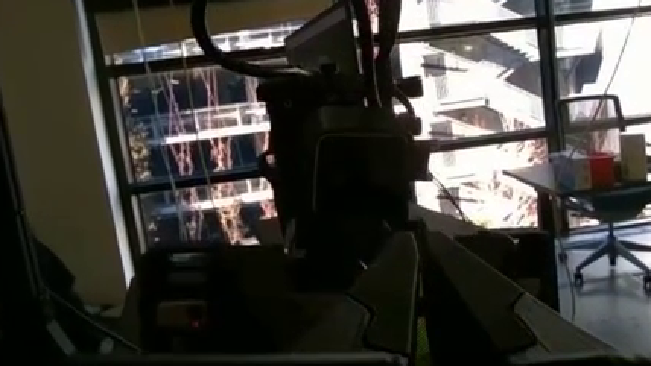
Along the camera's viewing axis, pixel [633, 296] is 265cm out.
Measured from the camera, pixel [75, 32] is 313cm away.
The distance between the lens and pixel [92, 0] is 332cm.
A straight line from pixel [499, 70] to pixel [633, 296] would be 174cm long.
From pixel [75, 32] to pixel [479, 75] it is 266cm.
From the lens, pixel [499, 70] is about 344cm away.
